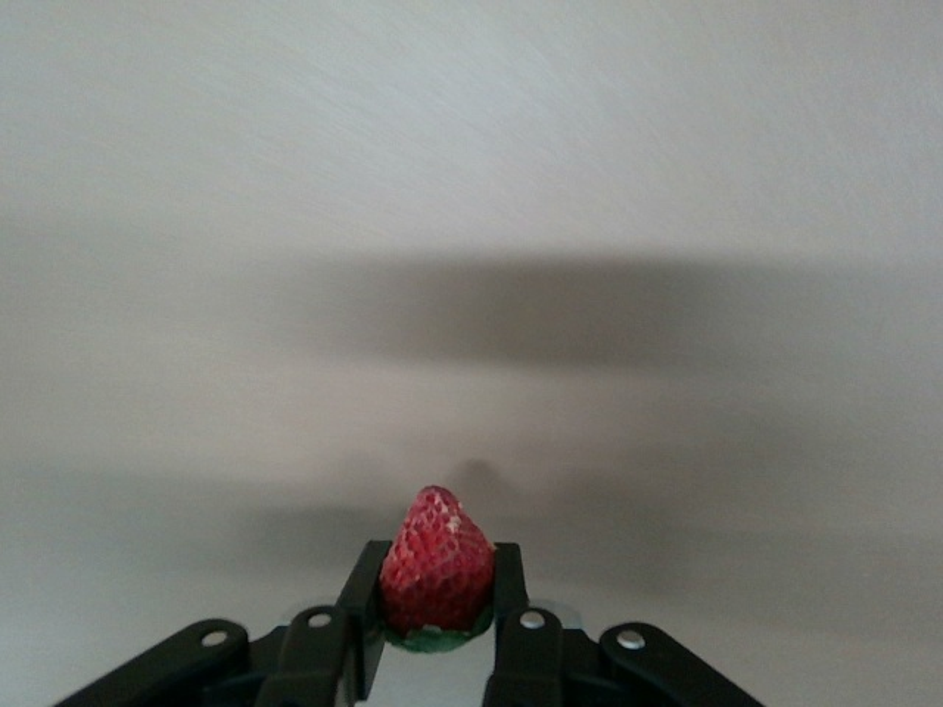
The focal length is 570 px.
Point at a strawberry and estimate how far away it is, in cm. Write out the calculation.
Pixel: (438, 560)
Opposite edges: (431, 652), (444, 488)
Size in the image = sqrt((444 - 431)^2 + (652 - 488)^2) = 165 px
Real size ≈ 3.9 cm
Depth = focal length * real size / size in the image = 570 * 3.9 / 165 = 13.5 cm
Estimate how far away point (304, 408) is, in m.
0.171
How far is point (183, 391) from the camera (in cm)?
17.2
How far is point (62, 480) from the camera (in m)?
0.184
